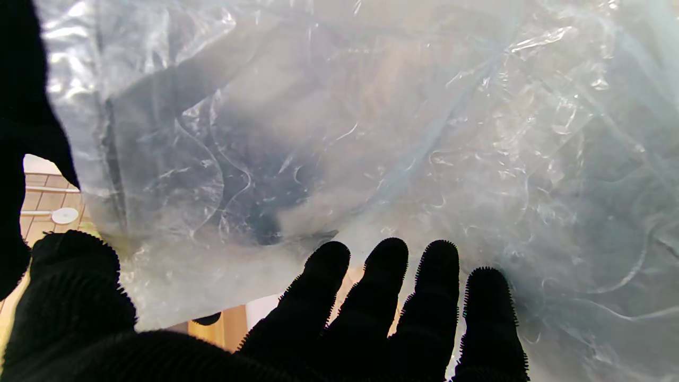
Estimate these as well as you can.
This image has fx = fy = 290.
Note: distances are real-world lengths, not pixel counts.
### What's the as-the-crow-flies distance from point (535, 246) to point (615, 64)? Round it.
7 centimeters

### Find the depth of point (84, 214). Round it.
44 centimeters

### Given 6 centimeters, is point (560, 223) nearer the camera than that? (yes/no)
no

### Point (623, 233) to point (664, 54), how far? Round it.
5 centimeters

